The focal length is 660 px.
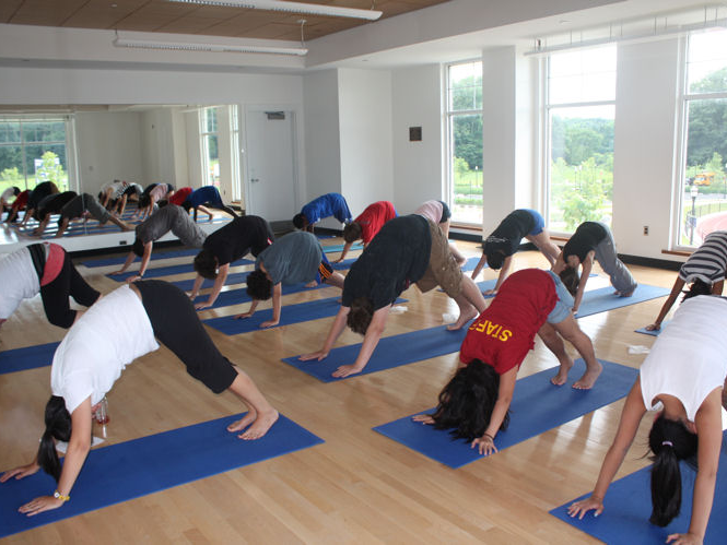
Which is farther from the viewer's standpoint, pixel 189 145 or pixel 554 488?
pixel 189 145

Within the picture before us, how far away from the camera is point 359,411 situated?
11.7 feet

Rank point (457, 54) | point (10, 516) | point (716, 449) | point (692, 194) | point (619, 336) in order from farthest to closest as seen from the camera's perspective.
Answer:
point (457, 54) → point (692, 194) → point (619, 336) → point (10, 516) → point (716, 449)

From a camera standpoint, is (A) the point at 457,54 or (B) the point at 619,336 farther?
(A) the point at 457,54

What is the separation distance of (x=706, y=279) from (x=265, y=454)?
10.2 feet

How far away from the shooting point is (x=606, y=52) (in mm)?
7572

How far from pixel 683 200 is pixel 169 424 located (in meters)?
5.95

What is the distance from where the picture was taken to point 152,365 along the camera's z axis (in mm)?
4494

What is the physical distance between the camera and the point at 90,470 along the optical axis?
2.97 m

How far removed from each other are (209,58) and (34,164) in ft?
8.48

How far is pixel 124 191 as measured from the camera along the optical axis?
29.1 ft

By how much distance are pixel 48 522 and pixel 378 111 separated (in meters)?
8.60

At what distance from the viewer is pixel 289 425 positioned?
11.1 ft

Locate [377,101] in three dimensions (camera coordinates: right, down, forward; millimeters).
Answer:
(221, -2658, 10217)

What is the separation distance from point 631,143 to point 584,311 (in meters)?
2.83

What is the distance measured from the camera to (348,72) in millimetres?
9792

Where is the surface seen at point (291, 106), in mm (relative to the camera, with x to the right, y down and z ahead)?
(-1144, -2636, 10480)

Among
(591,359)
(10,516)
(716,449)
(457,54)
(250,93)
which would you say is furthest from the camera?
(250,93)

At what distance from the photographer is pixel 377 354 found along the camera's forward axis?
448 centimetres

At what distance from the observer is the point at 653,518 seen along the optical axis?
232 centimetres

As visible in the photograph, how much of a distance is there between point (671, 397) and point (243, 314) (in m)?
4.08

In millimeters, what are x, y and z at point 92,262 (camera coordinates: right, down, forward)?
(-3482, -126, 8509)

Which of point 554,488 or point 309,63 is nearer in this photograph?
point 554,488
